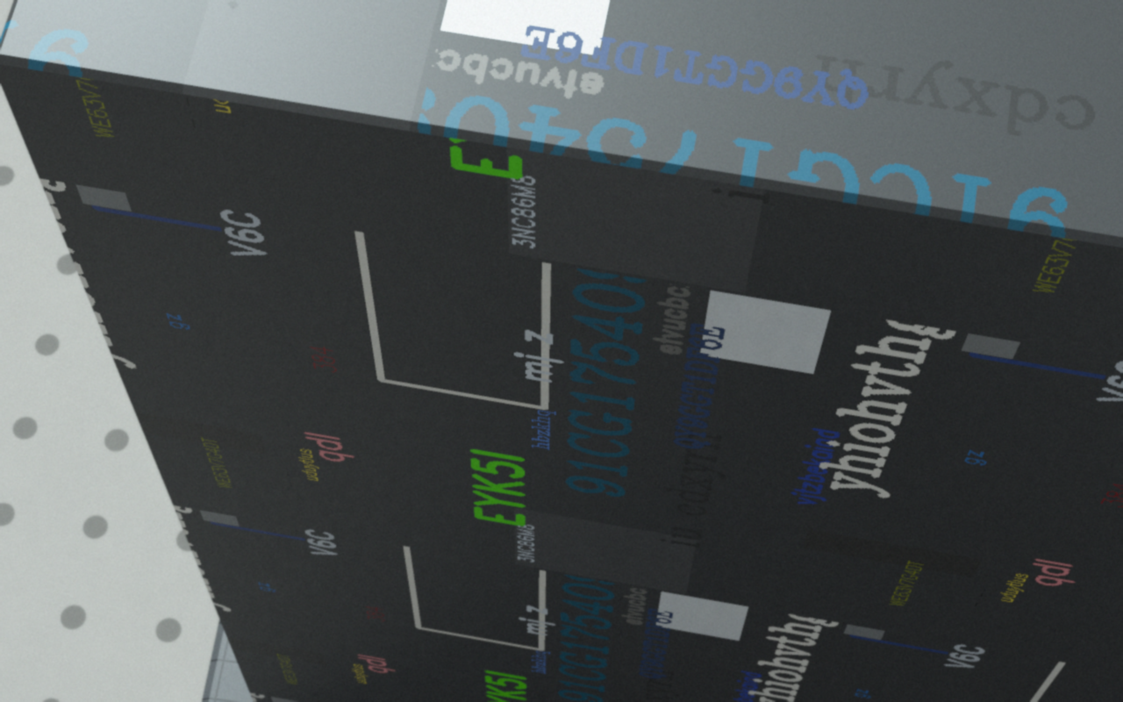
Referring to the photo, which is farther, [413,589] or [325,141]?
[413,589]

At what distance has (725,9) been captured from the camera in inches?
9.30

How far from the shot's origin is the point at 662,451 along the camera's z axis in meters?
0.295

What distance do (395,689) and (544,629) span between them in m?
0.061

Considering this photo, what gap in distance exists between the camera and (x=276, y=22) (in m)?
0.235

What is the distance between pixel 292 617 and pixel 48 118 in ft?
0.555

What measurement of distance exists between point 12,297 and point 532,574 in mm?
1115

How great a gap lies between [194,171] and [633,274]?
2.03 inches

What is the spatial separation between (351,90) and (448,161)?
0.042 ft

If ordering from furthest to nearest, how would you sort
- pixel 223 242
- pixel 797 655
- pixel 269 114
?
pixel 797 655
pixel 223 242
pixel 269 114

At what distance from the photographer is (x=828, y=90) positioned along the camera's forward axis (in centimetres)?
23.2

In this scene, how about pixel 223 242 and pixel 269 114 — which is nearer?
pixel 269 114

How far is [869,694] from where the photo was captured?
1.224ft

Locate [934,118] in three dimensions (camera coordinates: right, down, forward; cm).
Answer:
(4.0, -2.5, 23.1)

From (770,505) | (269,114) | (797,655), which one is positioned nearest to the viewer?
(269,114)

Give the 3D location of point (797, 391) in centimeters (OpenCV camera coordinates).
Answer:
(2.9, 0.5, 27.0)

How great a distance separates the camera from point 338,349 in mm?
284

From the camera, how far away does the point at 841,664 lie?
0.361 metres

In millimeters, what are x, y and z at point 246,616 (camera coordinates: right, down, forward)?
(-58, 49, 398)

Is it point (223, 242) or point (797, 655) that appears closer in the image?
point (223, 242)

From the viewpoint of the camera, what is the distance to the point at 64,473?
1.353 m

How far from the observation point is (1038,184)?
0.745ft

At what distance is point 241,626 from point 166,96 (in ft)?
0.623
